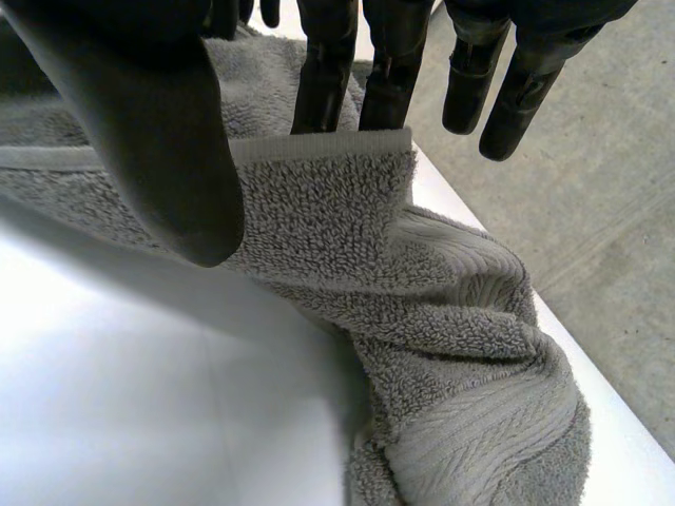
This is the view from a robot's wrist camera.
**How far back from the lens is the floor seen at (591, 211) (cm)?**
57.9 cm

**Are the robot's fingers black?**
Yes, the robot's fingers are black.

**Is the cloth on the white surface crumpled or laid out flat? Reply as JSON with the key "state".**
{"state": "crumpled"}

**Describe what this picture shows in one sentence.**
Black robotic fingers reach over a rumpled grey towel lying on a white surface, with a plain concrete-like floor visible beyond the edge.

